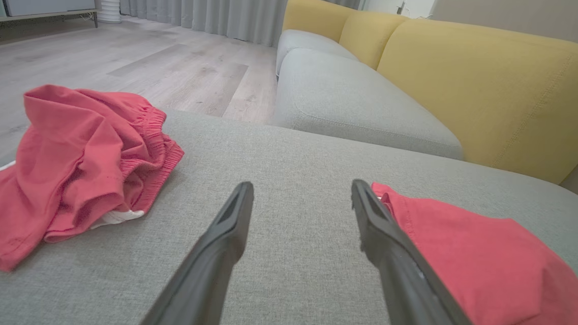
Q1. Figure out the depth difference between the surface at (175, 22) and the closer surface at (287, 13)
Reply in plain English.
A1. The surface at (175, 22) is 70 cm farther back.

Q2. Figure out the depth difference between the surface at (204, 35) and the closer surface at (171, 38)
Reply in plain English.
A2. The surface at (204, 35) is 59 cm farther back.

Q3. Figure out the depth difference between the surface at (212, 44) and the closer surface at (288, 306)
Reply in plain English.
A3. The surface at (212, 44) is 261 cm farther back.

Q4. Give me the range from the camera to the surface at (568, 55). Reply in plain English.
A4. About 56 cm from the camera.

Q5. Checking: how far is the surface at (175, 22) from the surface at (287, 13)? Reply in plain English.
A5. That's roughly 168 cm.

Q6. Say how far the surface at (204, 35) is from the surface at (288, 306). Reply in plain English.
A6. Estimated: 365 cm.

